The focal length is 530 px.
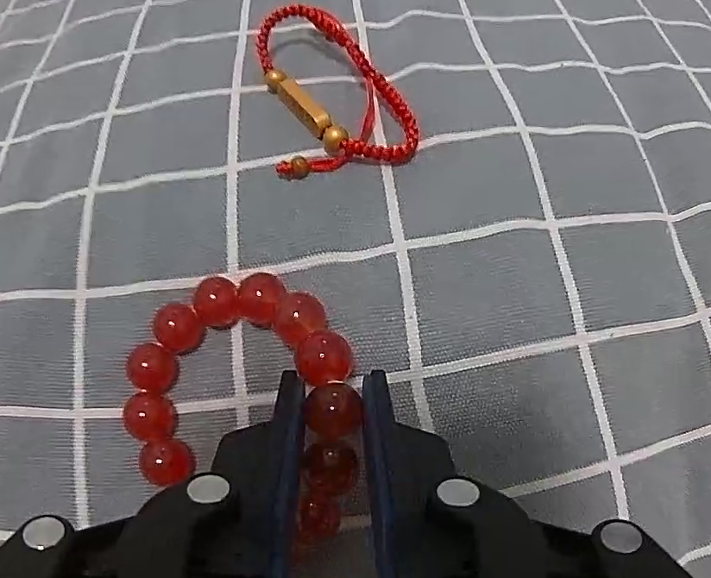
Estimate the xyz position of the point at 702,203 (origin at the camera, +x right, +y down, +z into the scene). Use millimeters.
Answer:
(127, -29, 162)

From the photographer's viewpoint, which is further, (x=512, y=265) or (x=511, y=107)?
(x=511, y=107)

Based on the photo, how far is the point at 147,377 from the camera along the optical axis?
0.444ft

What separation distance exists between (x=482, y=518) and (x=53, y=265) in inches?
5.74

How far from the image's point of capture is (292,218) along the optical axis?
0.158 m

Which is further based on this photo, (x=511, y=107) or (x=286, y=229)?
(x=511, y=107)

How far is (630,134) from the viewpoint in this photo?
0.175 metres

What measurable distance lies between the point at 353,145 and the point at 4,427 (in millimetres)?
139

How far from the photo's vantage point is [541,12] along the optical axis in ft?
0.687

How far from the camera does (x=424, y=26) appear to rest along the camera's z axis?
202 millimetres

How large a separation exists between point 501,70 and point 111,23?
0.176 metres

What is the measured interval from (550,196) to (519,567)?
128 mm

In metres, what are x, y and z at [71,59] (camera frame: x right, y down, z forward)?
(-0.126, -0.101, 0.196)

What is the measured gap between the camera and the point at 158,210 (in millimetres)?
159

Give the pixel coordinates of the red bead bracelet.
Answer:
[239, 301]

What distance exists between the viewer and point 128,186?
163 mm

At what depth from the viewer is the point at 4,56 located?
202mm

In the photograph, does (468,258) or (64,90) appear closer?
(468,258)
